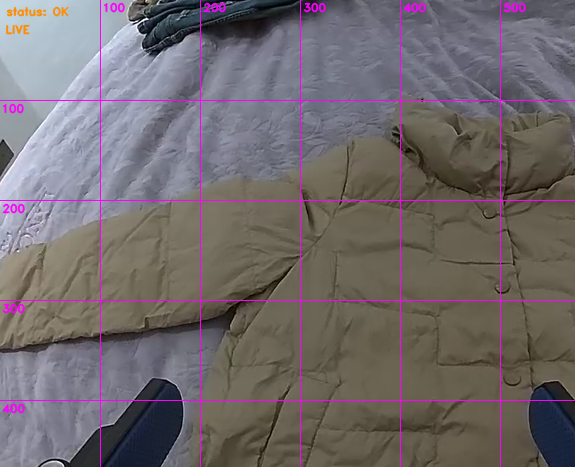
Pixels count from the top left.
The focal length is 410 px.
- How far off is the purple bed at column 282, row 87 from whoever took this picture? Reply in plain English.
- Around 24.8 inches.
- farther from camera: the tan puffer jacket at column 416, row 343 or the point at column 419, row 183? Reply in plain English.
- That would be the point at column 419, row 183.
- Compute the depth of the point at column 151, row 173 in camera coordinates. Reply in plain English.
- The camera is 21.6 inches from the point at column 151, row 173.
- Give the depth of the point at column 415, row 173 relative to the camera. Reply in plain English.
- 17.5 inches.
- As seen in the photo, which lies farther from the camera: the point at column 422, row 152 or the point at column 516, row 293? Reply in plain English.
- It would be the point at column 422, row 152.
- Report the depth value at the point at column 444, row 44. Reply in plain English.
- The depth is 26.3 inches.
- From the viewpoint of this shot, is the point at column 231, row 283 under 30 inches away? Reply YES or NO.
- YES
